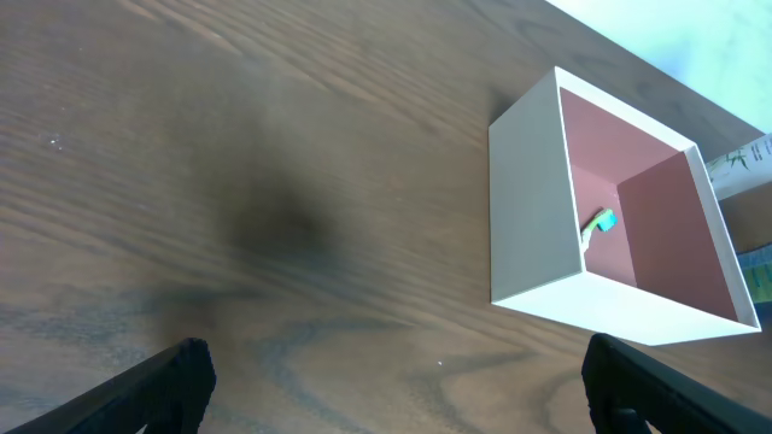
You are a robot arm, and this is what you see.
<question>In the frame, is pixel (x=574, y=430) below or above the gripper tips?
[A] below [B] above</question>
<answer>[A]</answer>
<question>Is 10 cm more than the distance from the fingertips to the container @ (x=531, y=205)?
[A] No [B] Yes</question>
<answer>[A]</answer>
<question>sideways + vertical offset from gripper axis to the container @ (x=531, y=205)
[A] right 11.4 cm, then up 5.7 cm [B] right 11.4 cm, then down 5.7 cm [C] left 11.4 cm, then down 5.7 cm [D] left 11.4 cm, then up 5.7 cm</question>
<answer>[B]</answer>
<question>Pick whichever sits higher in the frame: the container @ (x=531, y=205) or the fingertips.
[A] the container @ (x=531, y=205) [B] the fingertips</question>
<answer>[A]</answer>
